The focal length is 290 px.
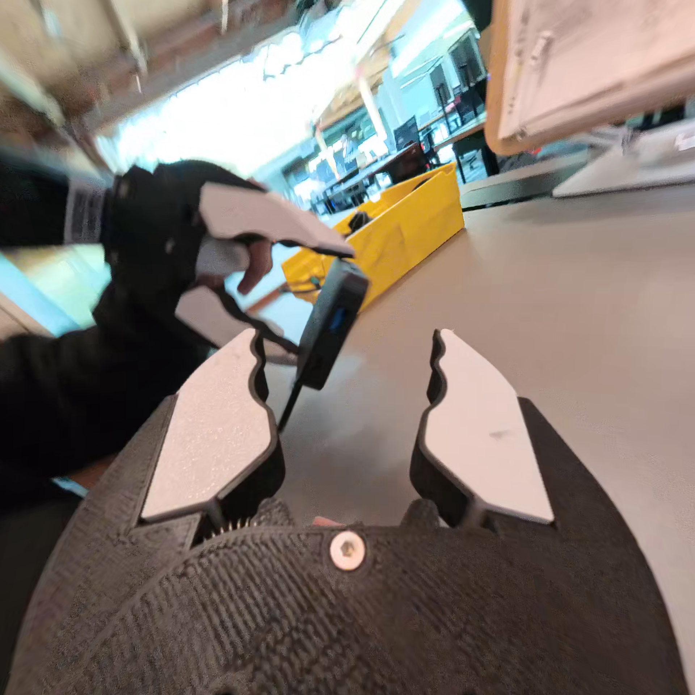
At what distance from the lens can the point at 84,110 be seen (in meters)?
3.82

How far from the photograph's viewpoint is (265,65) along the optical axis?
186.69 inches

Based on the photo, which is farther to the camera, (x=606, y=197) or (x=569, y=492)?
(x=606, y=197)

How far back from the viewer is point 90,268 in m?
4.66

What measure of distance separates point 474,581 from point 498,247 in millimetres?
422

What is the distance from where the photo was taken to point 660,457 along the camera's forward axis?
0.14 m

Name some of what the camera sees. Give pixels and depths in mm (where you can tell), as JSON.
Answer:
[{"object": "switch", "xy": [331, 323], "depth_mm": 129}, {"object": "grey table", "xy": [545, 319], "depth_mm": 244}, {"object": "yellow bin", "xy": [406, 233], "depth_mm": 449}, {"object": "cable", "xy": [289, 406]}]

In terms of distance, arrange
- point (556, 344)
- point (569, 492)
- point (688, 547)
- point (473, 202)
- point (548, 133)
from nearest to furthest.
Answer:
point (569, 492) < point (688, 547) < point (556, 344) < point (548, 133) < point (473, 202)

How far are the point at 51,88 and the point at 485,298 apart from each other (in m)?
5.84

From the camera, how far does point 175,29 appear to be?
3.83 meters

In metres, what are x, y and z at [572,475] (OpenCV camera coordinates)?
(0.051, 0.029, 0.066)

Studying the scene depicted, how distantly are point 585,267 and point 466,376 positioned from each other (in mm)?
264

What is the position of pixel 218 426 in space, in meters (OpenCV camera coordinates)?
(-0.034, 0.021, 0.077)

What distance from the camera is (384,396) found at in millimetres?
273

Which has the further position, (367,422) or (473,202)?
(473,202)

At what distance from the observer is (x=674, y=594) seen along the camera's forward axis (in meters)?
0.10

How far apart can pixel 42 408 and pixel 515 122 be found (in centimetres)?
62.6

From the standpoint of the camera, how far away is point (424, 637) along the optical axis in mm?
41
